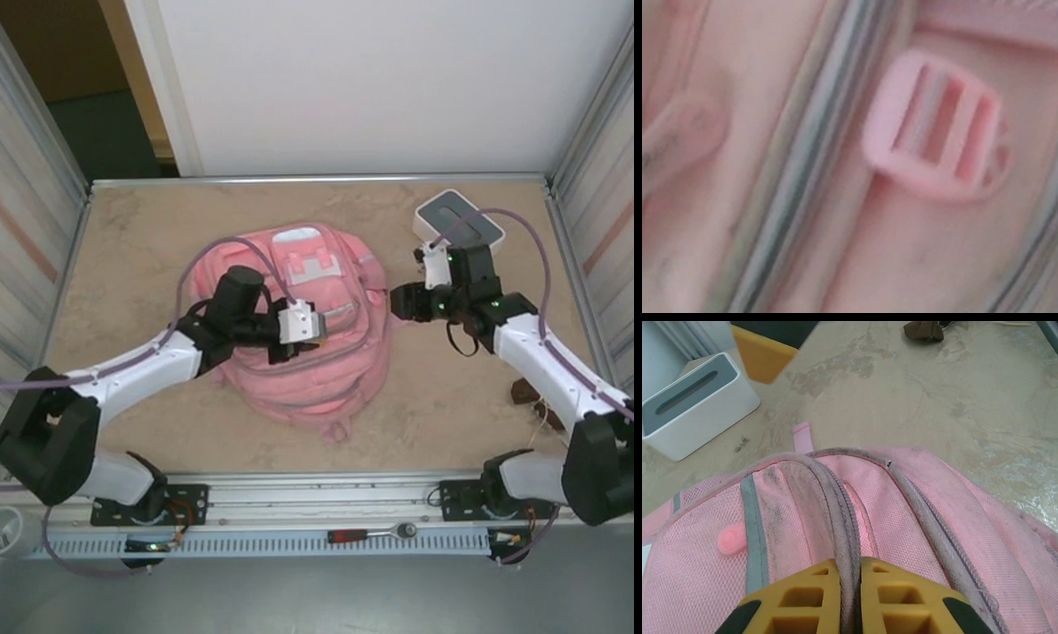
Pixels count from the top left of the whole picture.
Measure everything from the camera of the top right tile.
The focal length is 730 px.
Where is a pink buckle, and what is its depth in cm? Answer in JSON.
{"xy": [942, 128], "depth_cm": 18.1}
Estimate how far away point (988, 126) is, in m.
0.184
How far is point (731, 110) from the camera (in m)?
0.169
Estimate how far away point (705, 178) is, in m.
0.163
